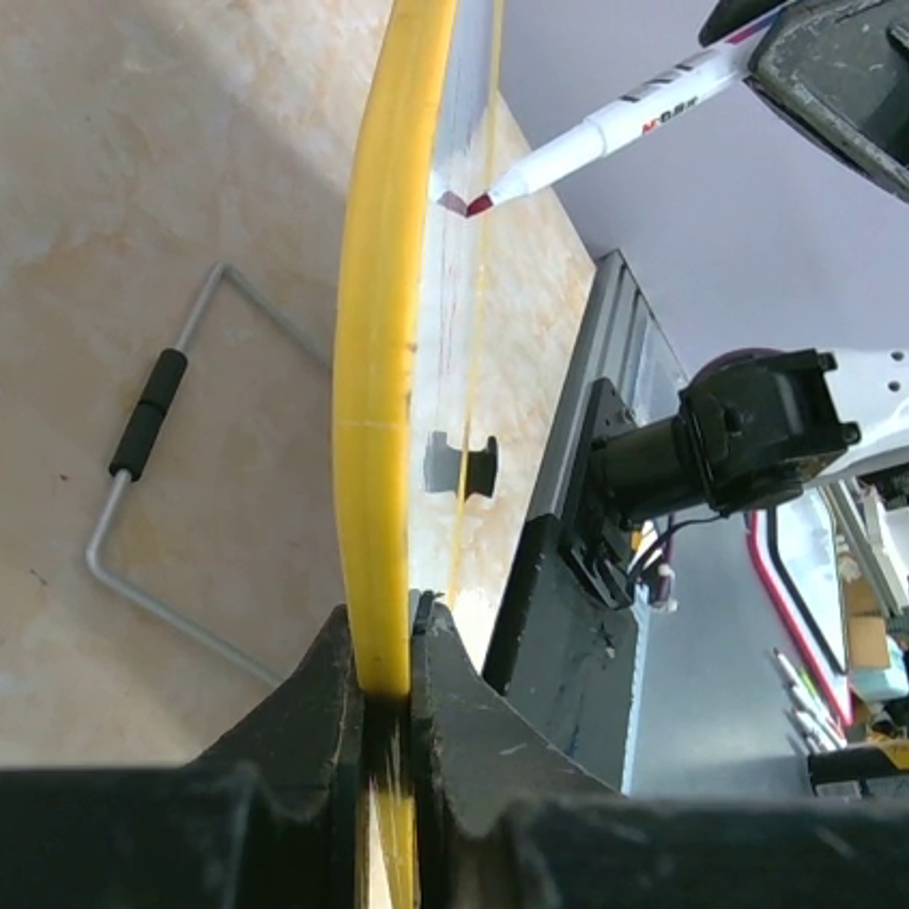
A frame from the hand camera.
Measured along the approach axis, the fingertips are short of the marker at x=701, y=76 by 12.0 cm.
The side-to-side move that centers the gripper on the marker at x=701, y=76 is 7.1 cm to the right.
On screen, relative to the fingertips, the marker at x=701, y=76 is higher.
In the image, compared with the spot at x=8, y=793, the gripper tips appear higher.
